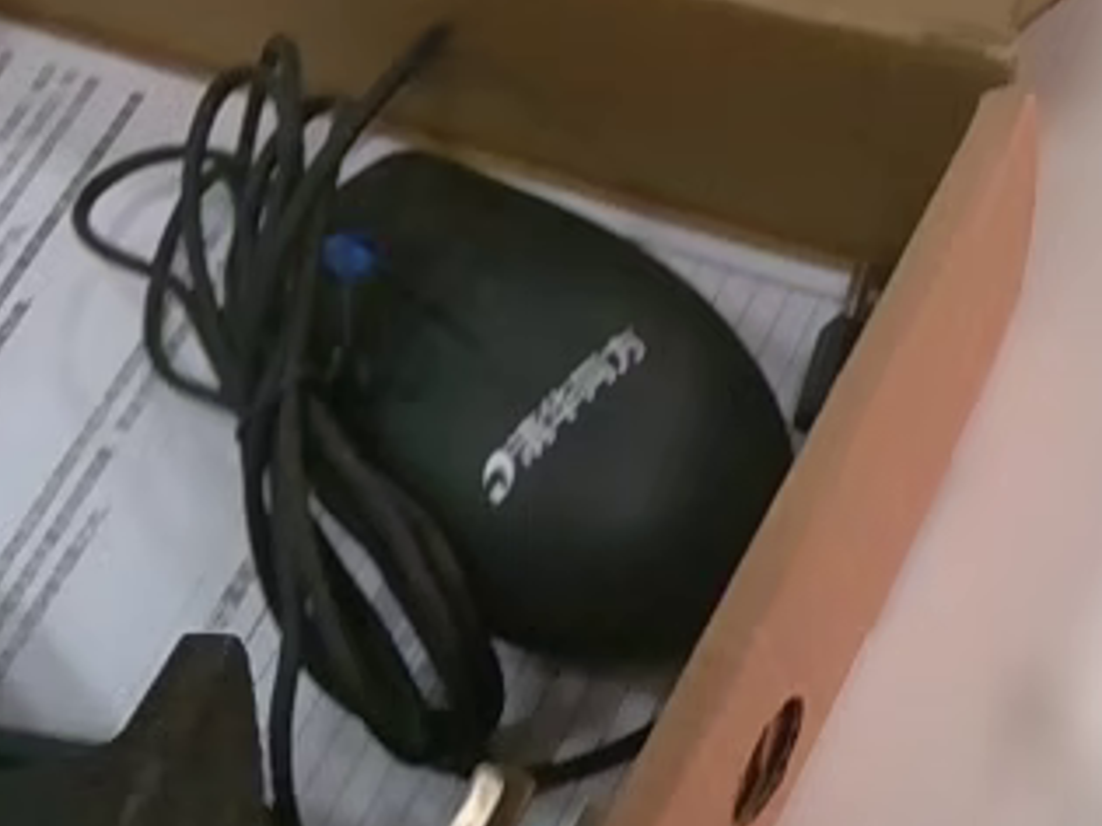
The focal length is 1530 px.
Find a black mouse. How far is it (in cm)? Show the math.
Location: (554, 397)
Opposite edges: (411, 492), (693, 290)
Size in the image = √((693 - 411)² + (492 - 290)²) = 347 px
Actual size ≈ 4.9 cm
Distance = focal length × actual size / size in the image = 1530 × 4.9 / 347 = 21.6 cm
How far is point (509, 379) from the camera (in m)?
0.21
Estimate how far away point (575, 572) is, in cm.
20.7
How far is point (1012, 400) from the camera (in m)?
0.23
